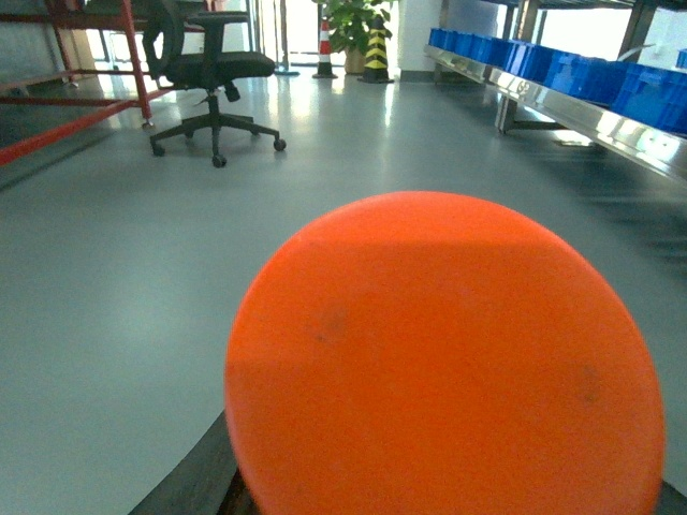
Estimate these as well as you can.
> How far away from the viewer does pixel x=413, y=308 sit?
7.1 cm
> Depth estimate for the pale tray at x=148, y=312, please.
Pale tray not found
> How far would I have to move to get from pixel x=406, y=214 to pixel x=642, y=158 in a straight line?
143.3 cm
> Where in the image do you see a round orange disc, and how far from the camera (in centimetres)?
x=444, y=364, 6.8 cm
